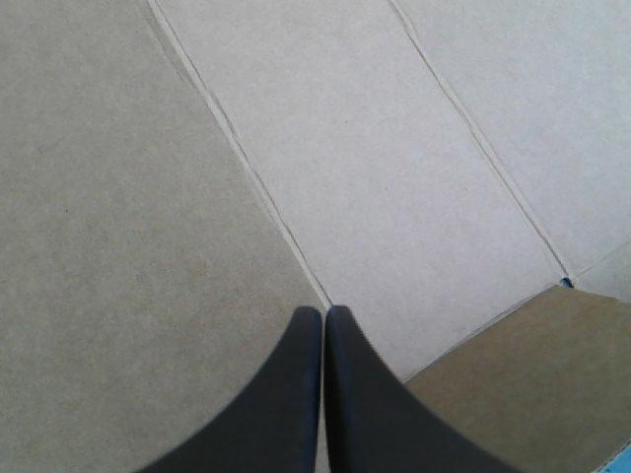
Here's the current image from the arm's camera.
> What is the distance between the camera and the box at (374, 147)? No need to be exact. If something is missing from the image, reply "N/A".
roughly 23 cm
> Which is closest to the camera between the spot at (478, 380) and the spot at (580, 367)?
the spot at (580, 367)
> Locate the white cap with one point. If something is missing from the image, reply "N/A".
N/A
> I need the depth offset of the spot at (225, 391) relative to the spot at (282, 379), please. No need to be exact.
roughly 13 cm
